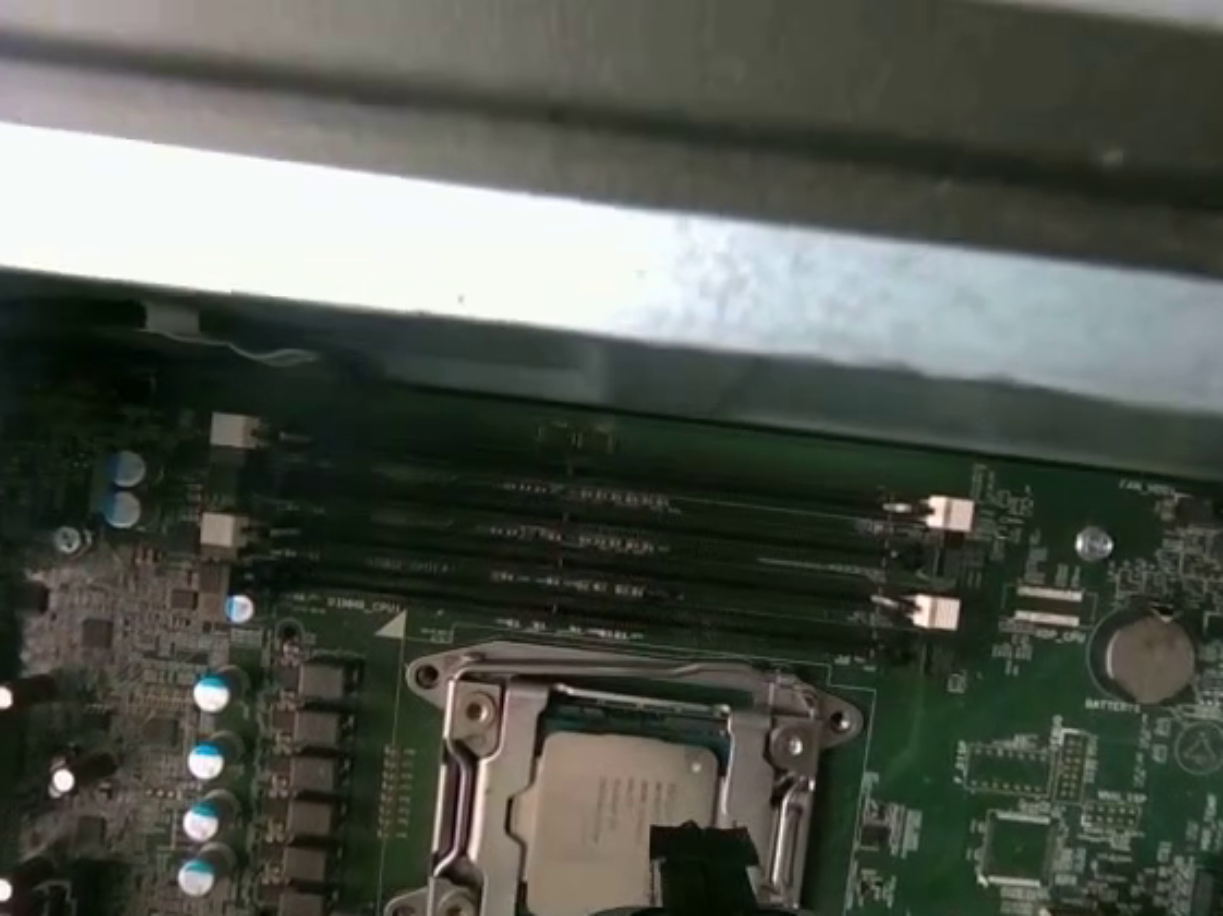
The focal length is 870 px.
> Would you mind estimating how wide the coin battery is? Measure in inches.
0.8 inches.
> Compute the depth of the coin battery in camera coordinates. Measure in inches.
7.6 inches.
